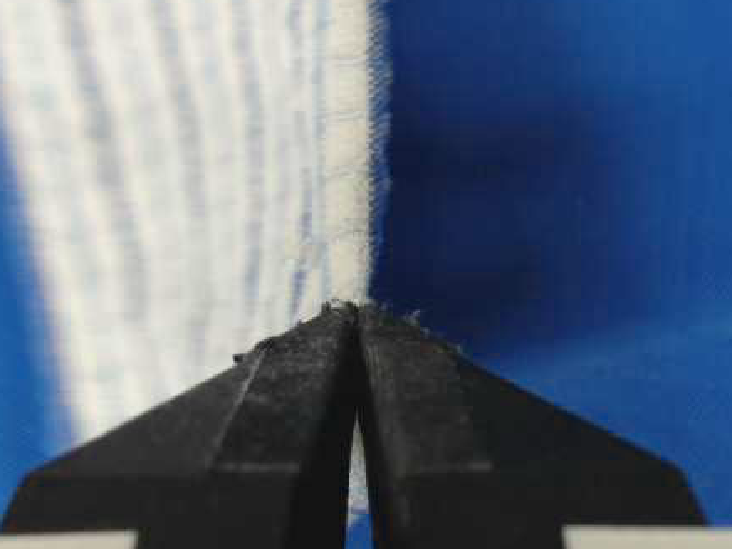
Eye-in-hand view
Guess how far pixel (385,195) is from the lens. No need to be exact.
28 centimetres
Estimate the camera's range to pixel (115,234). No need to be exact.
27 centimetres
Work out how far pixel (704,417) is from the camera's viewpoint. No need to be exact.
26 centimetres
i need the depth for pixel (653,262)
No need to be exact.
27 centimetres
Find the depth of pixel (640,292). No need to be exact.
27 centimetres
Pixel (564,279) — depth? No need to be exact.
27 centimetres
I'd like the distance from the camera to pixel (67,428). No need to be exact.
27 centimetres
